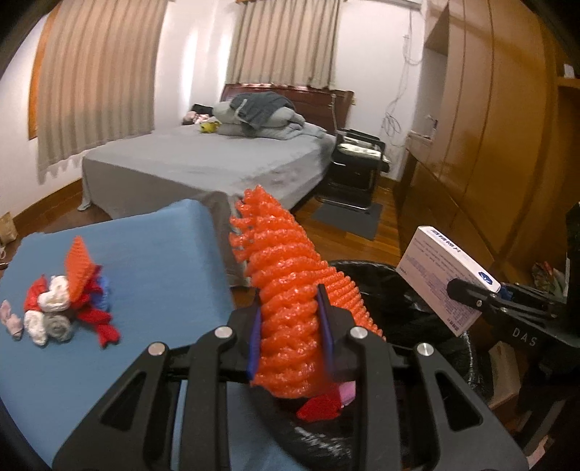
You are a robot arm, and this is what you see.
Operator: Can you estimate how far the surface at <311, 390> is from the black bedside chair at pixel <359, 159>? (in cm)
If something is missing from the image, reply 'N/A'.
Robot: about 175.3 centimetres
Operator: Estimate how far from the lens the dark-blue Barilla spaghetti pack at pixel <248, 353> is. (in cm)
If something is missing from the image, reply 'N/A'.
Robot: N/A
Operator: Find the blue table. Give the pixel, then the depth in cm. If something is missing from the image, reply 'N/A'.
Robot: <145, 272>, 30.8 centimetres
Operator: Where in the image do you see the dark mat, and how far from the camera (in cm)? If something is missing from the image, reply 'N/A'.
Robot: <348, 216>, 174.3 centimetres
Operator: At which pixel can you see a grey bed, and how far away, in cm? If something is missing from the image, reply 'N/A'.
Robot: <203, 163>, 93.4 centimetres
